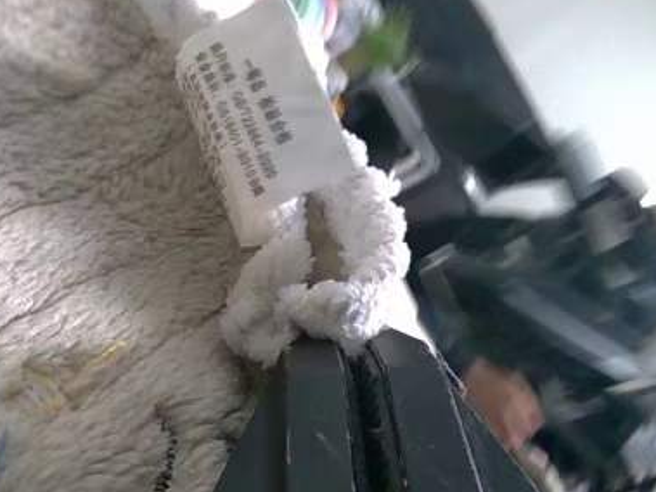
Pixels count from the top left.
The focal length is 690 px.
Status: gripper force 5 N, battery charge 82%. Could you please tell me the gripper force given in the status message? It is 5 N.
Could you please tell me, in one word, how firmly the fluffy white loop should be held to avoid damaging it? Gently
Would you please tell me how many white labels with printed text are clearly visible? There is one white label with printed text.
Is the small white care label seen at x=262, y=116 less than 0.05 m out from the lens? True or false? False.
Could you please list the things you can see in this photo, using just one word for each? Gripper, label, loop, fabric, background
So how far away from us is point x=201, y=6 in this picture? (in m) Approx. 0.116 m.
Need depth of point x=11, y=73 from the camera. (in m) Approx. 0.113 m.
